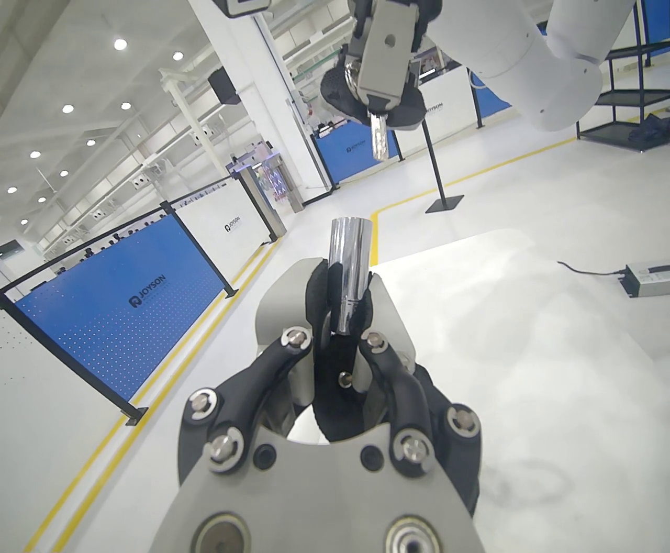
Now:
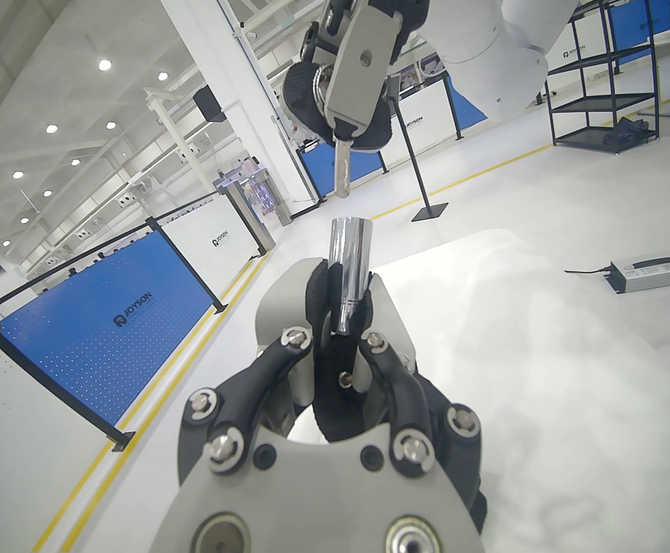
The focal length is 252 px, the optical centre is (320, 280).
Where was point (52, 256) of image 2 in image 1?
[68, 236]
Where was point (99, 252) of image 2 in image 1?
[115, 234]
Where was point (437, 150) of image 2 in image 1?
[456, 138]
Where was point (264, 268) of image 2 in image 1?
[275, 254]
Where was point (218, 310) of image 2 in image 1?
[228, 294]
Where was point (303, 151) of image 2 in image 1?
[318, 136]
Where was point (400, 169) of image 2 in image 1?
[416, 158]
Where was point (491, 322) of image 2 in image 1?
[496, 324]
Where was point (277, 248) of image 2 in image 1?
[288, 235]
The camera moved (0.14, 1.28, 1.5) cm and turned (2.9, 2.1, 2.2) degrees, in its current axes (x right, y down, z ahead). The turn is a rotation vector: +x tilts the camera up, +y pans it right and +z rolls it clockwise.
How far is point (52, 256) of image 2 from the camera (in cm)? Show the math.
In image 1: (68, 236)
Lens distortion: too large to triangulate
Depth by eye ≈ 497.5 cm
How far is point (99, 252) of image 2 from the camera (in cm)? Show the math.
In image 1: (115, 234)
Lens distortion: too large to triangulate
Depth by eye ≈ 201.7 cm
